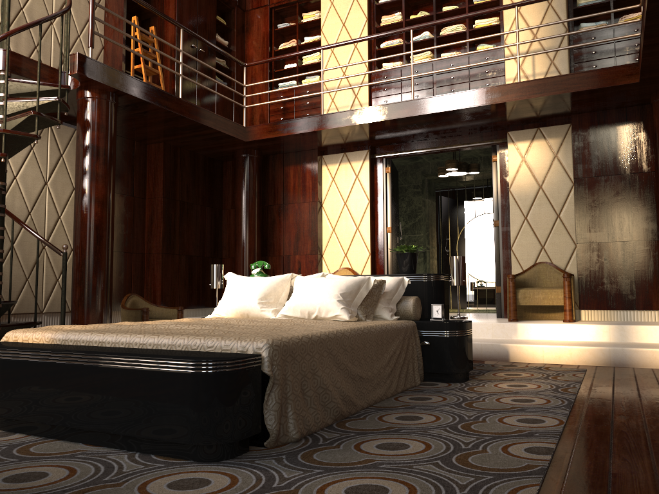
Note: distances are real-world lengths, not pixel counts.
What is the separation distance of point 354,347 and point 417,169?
5.56 metres

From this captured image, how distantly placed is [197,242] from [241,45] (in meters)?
2.63

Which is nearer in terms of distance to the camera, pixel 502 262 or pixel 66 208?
pixel 66 208

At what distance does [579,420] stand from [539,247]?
11.0 feet

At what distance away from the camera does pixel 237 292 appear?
347cm

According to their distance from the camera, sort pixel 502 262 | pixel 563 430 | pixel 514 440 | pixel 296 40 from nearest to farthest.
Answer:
pixel 514 440, pixel 563 430, pixel 502 262, pixel 296 40

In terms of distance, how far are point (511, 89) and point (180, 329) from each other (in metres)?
3.77

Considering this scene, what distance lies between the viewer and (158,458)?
1.84m

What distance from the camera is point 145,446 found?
190 cm

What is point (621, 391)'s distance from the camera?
10.1 feet

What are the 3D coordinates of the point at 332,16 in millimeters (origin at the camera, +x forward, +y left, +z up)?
(6725, -34, 2719)

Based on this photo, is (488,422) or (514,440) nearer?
(514,440)

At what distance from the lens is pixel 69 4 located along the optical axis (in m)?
4.51

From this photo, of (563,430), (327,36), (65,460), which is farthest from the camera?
(327,36)

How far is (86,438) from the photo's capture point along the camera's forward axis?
2.03 meters

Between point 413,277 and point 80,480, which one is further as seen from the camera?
point 413,277

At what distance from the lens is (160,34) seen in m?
6.27

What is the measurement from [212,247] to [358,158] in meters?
2.07

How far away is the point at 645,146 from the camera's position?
507cm

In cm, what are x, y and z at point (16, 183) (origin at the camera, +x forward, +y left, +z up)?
(494, 271, 55)

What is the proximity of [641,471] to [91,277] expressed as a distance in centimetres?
400

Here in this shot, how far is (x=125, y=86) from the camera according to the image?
15.5 feet

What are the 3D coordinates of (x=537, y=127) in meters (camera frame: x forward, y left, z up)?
(5.62, -2.05, 1.18)
